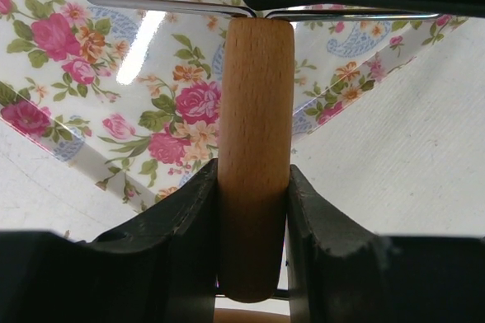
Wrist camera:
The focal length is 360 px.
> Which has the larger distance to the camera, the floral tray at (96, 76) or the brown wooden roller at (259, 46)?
the floral tray
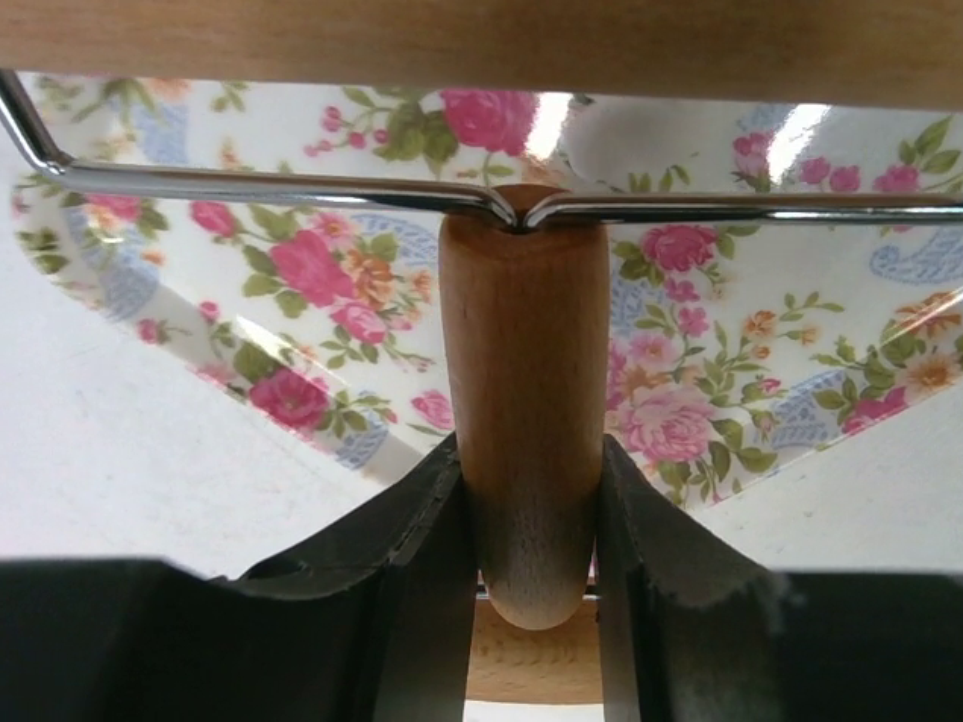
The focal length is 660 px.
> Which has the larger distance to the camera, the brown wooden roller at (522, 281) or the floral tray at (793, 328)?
the floral tray
